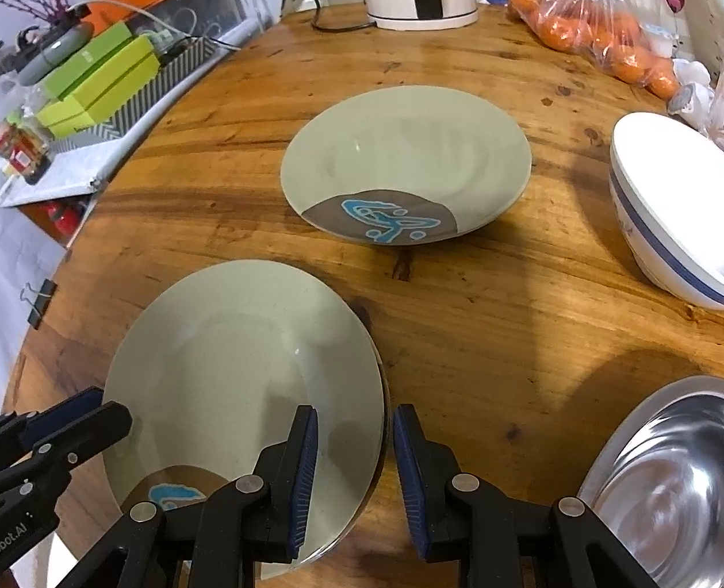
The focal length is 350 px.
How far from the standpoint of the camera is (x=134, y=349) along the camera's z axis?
152 mm

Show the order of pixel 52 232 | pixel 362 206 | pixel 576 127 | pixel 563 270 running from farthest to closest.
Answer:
pixel 52 232 → pixel 576 127 → pixel 362 206 → pixel 563 270

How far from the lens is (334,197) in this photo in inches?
7.54

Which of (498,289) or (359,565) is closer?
(359,565)

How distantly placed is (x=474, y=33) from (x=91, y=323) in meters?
0.48

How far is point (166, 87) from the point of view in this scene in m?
0.40

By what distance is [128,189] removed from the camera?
0.28 metres

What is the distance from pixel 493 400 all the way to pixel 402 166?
5.52 inches

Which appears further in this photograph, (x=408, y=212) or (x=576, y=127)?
(x=576, y=127)

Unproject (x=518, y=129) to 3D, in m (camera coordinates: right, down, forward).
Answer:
(0.096, -0.103, 0.185)

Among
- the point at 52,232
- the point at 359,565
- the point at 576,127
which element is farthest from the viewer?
the point at 52,232

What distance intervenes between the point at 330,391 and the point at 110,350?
173 millimetres

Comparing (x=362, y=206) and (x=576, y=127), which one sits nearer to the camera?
(x=362, y=206)

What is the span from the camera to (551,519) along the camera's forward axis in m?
0.06

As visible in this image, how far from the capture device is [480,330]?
154 mm

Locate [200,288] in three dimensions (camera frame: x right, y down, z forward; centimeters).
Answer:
(-7.8, -0.4, 15.9)

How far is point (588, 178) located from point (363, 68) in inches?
9.00

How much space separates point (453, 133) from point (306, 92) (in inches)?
6.27

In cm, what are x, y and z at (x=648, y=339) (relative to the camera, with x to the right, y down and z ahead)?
(14.4, 1.9, 13.3)

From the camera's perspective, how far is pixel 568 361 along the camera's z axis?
0.454 feet

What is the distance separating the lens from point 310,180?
7.89 inches

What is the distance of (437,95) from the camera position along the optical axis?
22.0cm
